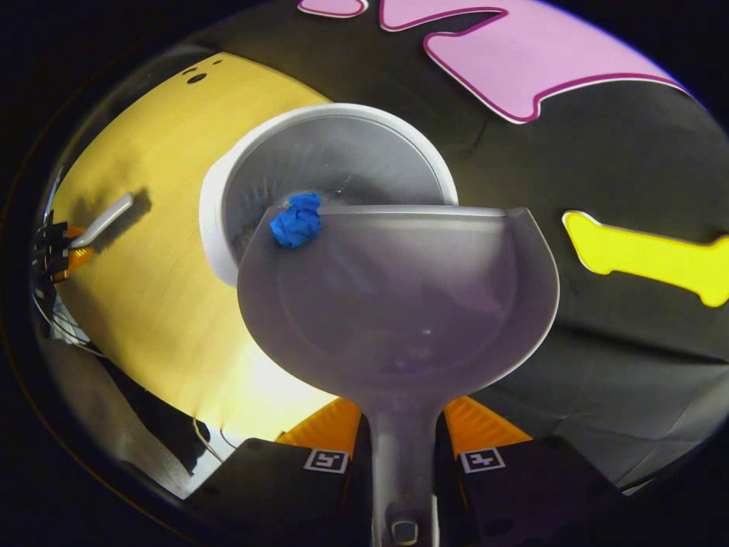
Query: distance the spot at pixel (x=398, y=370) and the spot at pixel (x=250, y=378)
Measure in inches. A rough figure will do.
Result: About 15 inches, straight-line.
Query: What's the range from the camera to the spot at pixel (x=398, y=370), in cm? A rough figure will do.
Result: 15 centimeters, roughly.
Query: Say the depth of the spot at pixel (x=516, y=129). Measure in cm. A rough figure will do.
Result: The spot at pixel (x=516, y=129) sits about 20 centimeters away.
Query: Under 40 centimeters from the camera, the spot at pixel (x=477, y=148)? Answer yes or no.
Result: Yes
